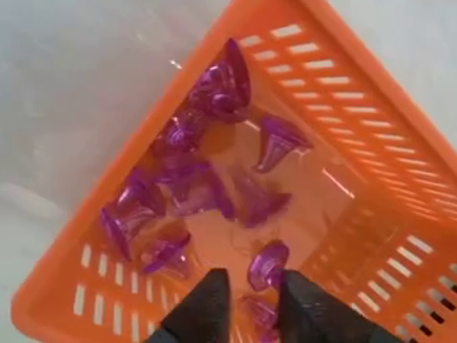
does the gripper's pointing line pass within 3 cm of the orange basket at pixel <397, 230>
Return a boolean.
false
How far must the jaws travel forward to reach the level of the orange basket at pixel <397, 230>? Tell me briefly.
Around 9.2 cm forward.
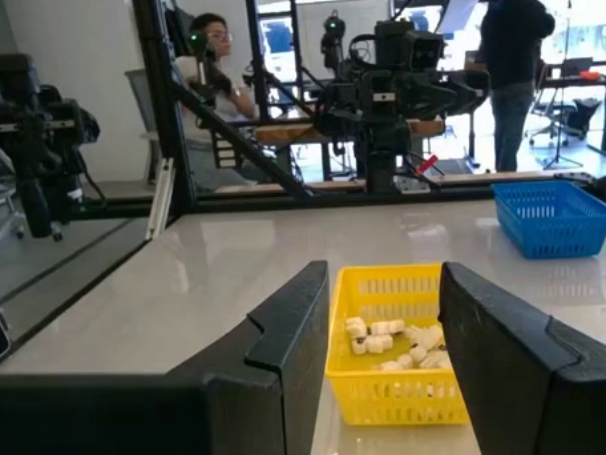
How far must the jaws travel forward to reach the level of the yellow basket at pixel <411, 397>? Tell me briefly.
Around 14.0 cm forward.
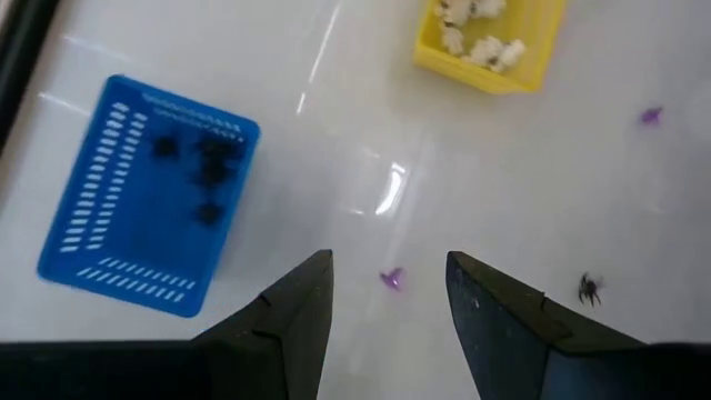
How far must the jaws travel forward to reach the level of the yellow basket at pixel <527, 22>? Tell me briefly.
Around 28.5 cm forward.
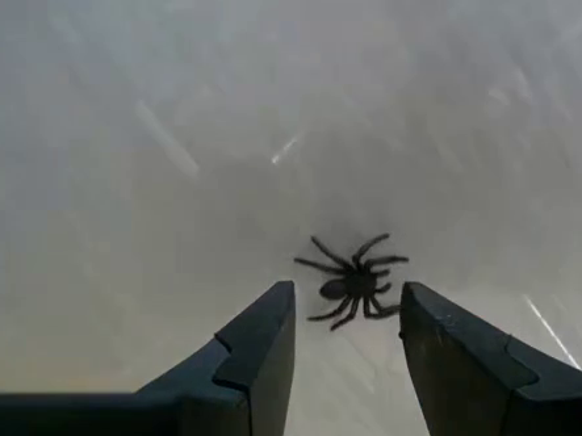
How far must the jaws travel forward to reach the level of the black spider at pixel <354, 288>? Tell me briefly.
Around 2.0 cm forward.
